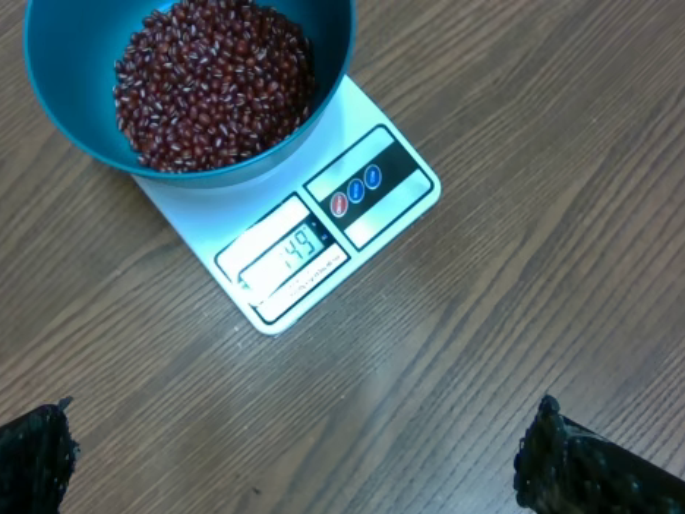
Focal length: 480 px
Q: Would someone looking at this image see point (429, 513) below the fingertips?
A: Yes.
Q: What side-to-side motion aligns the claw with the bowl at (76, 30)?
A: Left by 12.8 cm.
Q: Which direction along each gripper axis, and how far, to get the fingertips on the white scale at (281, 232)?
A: Left by 1.4 cm, down by 4.1 cm, forward by 20.7 cm.
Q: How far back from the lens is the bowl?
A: 26.6 cm.
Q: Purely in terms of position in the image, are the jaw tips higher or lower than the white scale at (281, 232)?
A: Lower.
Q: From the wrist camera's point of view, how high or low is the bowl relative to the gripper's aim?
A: Up by 7.4 cm.
